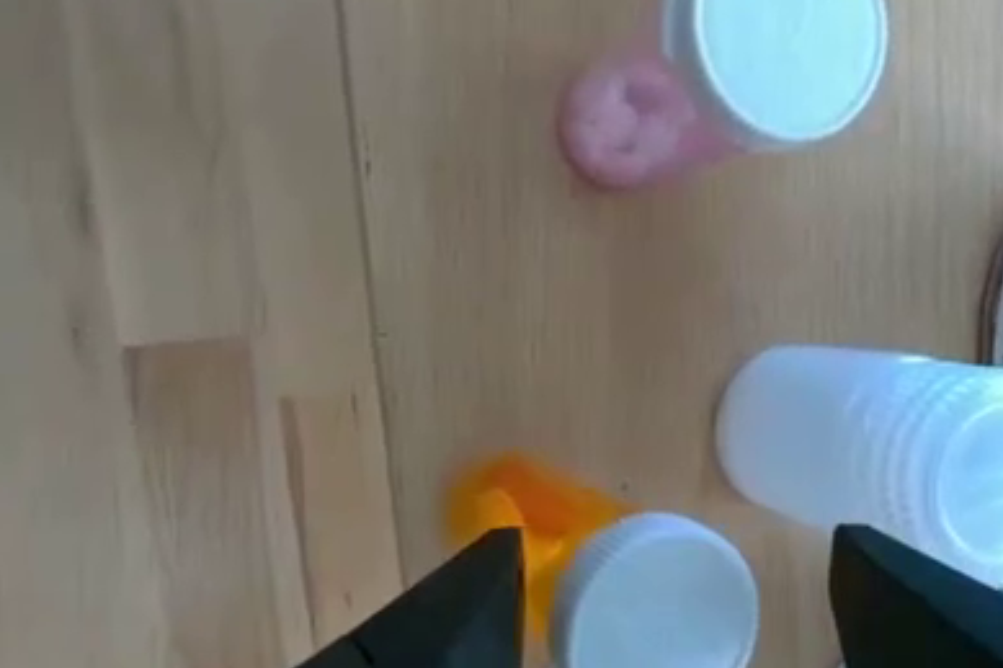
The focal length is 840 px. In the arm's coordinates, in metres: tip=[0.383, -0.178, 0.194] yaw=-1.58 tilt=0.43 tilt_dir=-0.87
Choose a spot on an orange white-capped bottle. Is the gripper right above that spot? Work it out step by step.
Orange white-capped bottle: at (656, 622)
Spot straight below the gripper: (693, 559)
Error right in the image ≈ -0.007 m
Error up in the image ≈ -0.007 m
Image right, in the arm's axes = (cos(yaw), sin(yaw)) = (cos(-1.58), sin(-1.58)) = (-0.009, -1.000)
Image up, in the arm's axes = (-sin(yaw), cos(yaw)) = (1.000, -0.009)
Move = error right × image right + error up × image up = -0.007 × (-0.009, -1.000) + (-0.007) × (1.000, -0.009) = (-0.007, 0.007) m
New position = tip + move = (0.383, -0.178) + (-0.007, 0.007) = (0.376, -0.171) m
Distance to move = √((-0.007)² + 0.007²) = 0.010 m
Lined up (within 0.02 m)? 0.010 < 0.02, so yes
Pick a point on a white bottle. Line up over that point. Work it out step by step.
White bottle: at (906, 452)
Spot straight below the gripper: (693, 559)
Error right in the image ≈ 0.032 m
Error up in the image ≈ 0.012 m
Image right, in the arm's axes = (cos(yaw), sin(yaw)) = (cos(-1.58), sin(-1.58)) = (-0.009, -1.000)
Image up, in the arm's axes = (-sin(yaw), cos(yaw)) = (1.000, -0.009)
Move = error right × image right + error up × image up = 0.032 × (-0.009, -1.000) + 0.012 × (1.000, -0.009) = (0.012, -0.032) m
New position = tip + move = (0.383, -0.178) + (0.012, -0.032) = (0.395, -0.210) m
Distance to move = √(0.012² + (-0.032)²) = 0.034 m
Lined up before moving (within 0.02 m)? 0.034 ≥ 0.02, so no
